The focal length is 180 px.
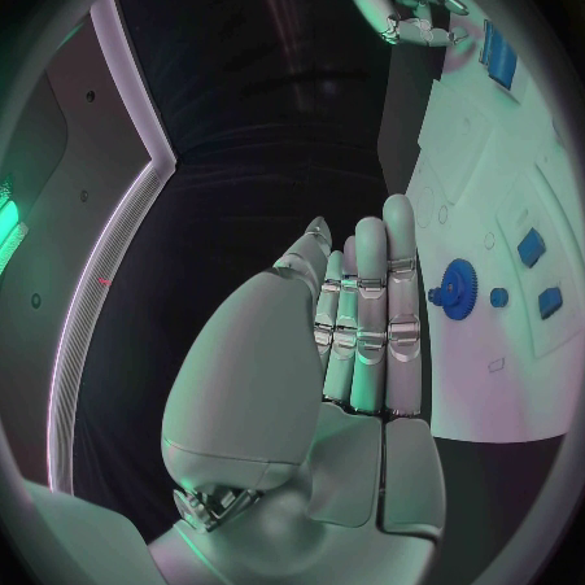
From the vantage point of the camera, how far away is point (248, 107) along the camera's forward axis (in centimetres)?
103.2

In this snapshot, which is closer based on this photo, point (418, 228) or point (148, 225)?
point (418, 228)

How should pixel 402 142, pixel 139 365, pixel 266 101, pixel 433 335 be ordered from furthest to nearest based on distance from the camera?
pixel 266 101 > pixel 139 365 > pixel 402 142 > pixel 433 335

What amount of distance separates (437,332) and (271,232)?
72.9 centimetres

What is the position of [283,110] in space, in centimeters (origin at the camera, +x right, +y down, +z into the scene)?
(-5.7, -103.3, 99.4)

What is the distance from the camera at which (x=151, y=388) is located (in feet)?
2.07

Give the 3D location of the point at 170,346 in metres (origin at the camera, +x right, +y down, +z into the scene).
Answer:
(-0.571, 0.204, 0.688)

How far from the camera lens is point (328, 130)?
971 millimetres

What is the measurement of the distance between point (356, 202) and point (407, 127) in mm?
513

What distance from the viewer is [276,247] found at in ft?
2.53

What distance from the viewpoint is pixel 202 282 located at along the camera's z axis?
774 mm

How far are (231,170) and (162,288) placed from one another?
0.76 metres

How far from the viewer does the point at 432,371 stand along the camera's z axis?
201 mm

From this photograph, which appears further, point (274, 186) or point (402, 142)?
point (274, 186)

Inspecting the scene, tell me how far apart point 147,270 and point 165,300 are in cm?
30.6

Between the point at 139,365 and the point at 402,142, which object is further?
the point at 139,365

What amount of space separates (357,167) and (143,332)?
141.6 cm

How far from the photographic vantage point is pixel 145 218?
3.603 feet

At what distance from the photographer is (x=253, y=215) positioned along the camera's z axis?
0.86m

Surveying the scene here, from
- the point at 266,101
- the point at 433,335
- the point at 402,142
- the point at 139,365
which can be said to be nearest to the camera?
the point at 433,335

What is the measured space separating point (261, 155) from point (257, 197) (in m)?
0.37

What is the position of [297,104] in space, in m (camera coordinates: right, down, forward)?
(0.043, -1.035, 0.945)

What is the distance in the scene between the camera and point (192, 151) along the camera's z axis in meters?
1.29
